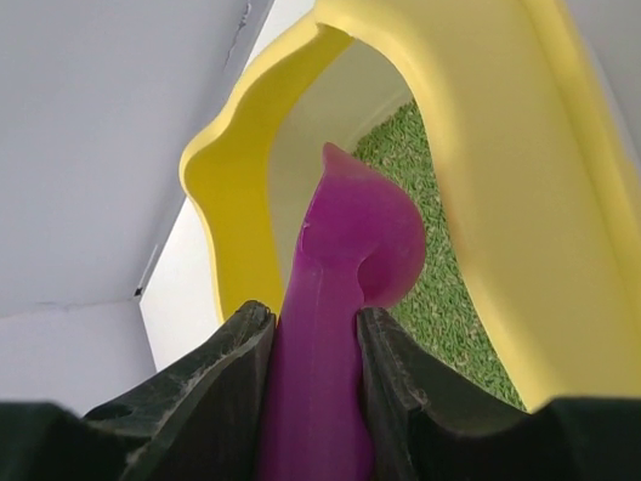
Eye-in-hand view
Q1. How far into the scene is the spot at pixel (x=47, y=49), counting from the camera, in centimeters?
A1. approx. 53.1 centimeters

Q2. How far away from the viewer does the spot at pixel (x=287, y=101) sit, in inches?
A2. approx. 14.3 inches

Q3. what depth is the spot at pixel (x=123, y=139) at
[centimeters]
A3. approx. 68.5 centimeters

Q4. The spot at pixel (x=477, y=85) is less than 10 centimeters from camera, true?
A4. nope

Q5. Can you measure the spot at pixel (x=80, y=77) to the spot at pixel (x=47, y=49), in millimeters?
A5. approx. 48 millimeters

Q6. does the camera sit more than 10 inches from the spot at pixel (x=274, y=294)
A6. yep

